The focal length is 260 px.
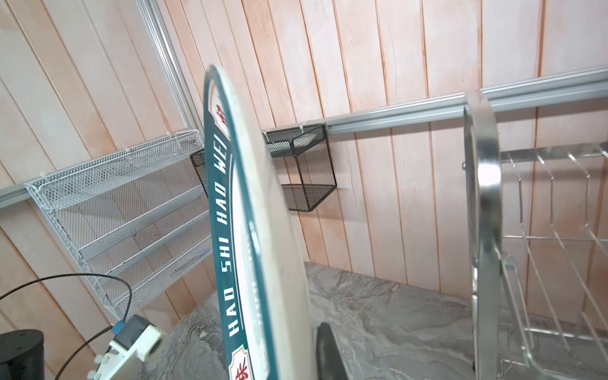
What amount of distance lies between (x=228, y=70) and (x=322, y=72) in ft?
0.870

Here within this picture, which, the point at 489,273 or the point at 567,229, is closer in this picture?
the point at 489,273

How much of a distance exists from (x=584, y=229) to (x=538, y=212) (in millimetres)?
57

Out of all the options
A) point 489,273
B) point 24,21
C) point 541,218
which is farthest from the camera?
point 24,21

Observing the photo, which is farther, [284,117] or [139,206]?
[139,206]

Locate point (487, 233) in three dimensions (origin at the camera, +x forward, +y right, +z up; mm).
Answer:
(156, 113, -25)

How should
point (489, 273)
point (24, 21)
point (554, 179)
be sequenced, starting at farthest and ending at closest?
point (24, 21), point (554, 179), point (489, 273)

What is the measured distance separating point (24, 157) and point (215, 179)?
60.3 cm

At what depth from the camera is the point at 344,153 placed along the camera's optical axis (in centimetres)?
56.6

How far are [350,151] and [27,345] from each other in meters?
0.533

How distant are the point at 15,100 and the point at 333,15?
2.093 feet

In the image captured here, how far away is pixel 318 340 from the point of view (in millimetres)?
81

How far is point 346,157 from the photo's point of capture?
22.28 inches

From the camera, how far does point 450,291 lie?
540 millimetres

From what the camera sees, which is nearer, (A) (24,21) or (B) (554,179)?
(B) (554,179)

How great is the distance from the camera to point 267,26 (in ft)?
1.791

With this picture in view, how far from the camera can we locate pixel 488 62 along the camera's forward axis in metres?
0.375

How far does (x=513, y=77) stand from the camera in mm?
366

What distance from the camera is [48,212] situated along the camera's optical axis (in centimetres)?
50.6

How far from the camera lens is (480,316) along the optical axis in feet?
0.595

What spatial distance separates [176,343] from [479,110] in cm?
73.9

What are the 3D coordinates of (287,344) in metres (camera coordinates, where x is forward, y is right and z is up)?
(0.059, -0.004, -0.034)

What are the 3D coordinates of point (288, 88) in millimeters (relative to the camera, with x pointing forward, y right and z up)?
(579, -37, 214)
